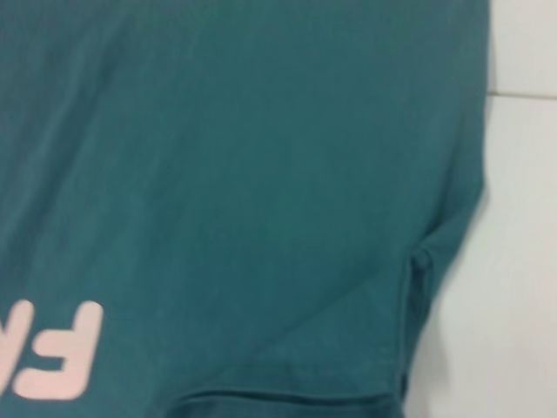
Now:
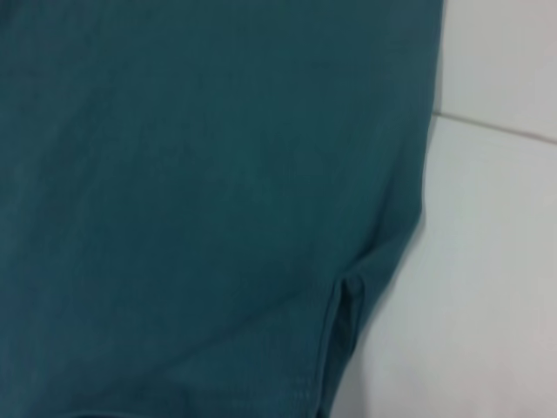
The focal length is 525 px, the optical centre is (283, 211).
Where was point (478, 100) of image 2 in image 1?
[533, 74]
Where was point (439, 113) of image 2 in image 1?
[496, 93]
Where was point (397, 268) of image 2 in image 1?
[464, 242]
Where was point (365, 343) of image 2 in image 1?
[440, 311]
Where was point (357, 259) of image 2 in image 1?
[424, 236]
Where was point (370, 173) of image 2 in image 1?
[431, 158]
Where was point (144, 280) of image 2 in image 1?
[240, 273]
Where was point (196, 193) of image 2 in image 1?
[276, 196]
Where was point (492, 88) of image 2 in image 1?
[547, 61]
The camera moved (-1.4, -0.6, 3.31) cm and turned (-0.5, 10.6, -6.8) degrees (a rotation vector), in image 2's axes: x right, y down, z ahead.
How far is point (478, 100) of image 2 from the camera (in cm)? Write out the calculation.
Match in image 1: (533, 74)
Lens distortion: small
Corrected for the turn = (533, 74) rotated by (0.5, -10.6, 6.8) degrees = (436, 102)
Parallax in x = 436 - 478 = -42 px
Pixels from centre = 436 - 283 = 153 px
Depth = (focal length * move right - pixels from centre * move ahead) / parallax = (525 * (-1.4) - 153 * 3.31) / (-42) = (-735 - 506.43) / (-42) = -1241.43 / (-42) = 29.6 cm
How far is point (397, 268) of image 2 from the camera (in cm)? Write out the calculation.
Match in image 1: (464, 242)
Lens distortion: small
Corrected for the turn = (464, 242) rotated by (0.5, -10.6, 6.8) degrees = (356, 251)
Parallax in x = 356 - 397 = -41 px
Pixels from centre = 356 - 283 = 73 px
Depth = (focal length * move right - pixels from centre * move ahead) / parallax = (525 * (-1.4) - 73 * 3.31) / (-41) = (-735 - 241.63) / (-41) = -976.63 / (-41) = 23.8 cm
